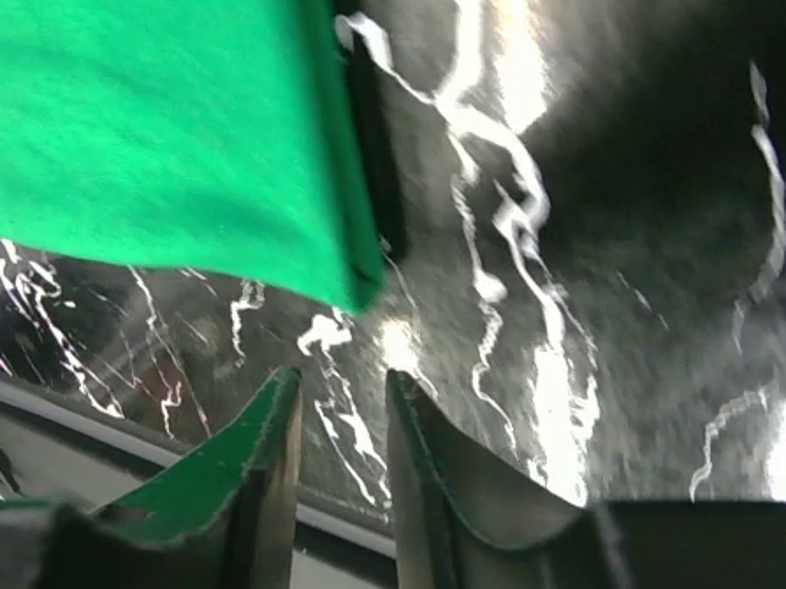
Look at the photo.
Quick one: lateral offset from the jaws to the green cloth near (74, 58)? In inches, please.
left by 2.7 inches
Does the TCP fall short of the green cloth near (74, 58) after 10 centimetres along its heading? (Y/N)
N
